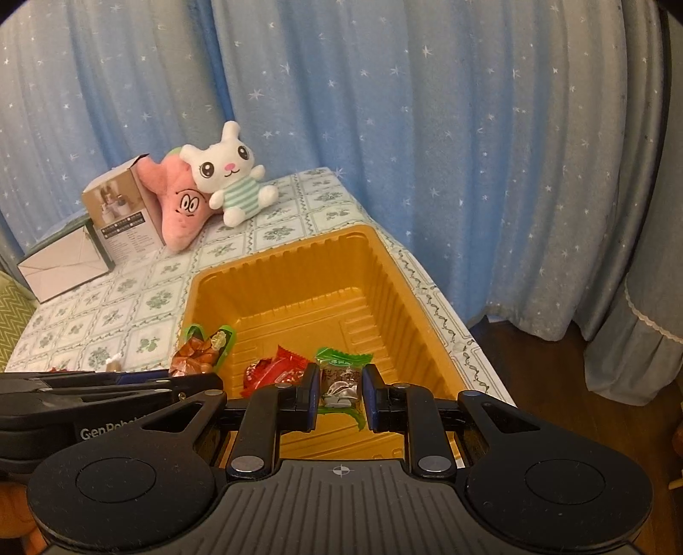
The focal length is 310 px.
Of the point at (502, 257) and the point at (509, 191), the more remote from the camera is the point at (502, 257).
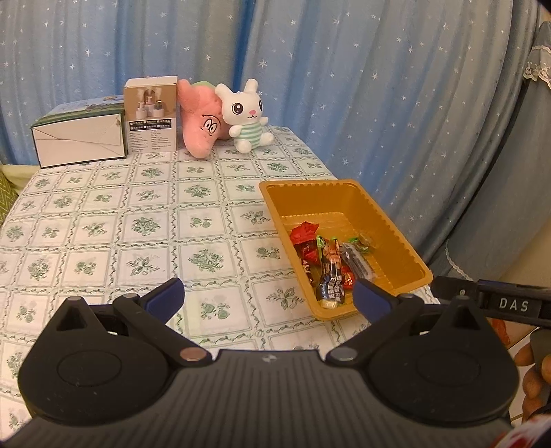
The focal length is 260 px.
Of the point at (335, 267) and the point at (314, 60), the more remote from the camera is the point at (314, 60).
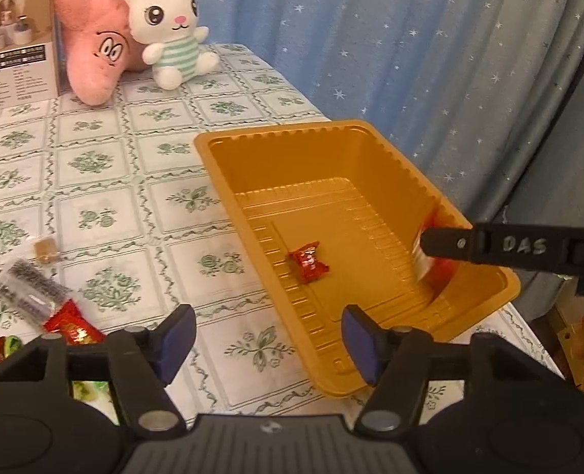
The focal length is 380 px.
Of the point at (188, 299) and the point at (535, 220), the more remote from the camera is the point at (535, 220).
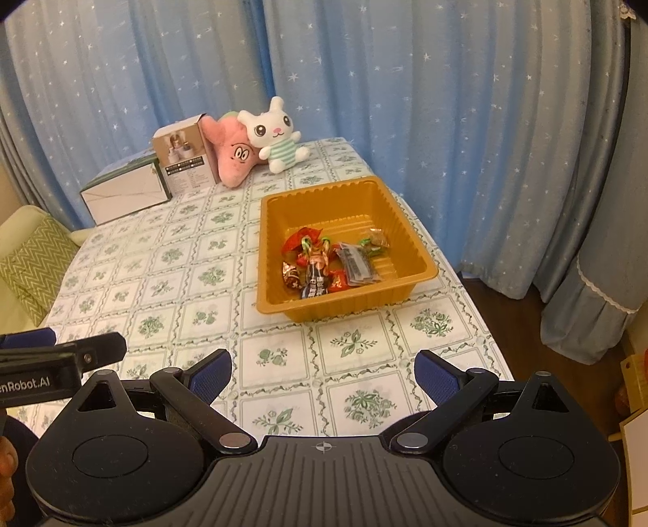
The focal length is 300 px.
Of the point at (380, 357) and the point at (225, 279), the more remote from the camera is the point at (225, 279).
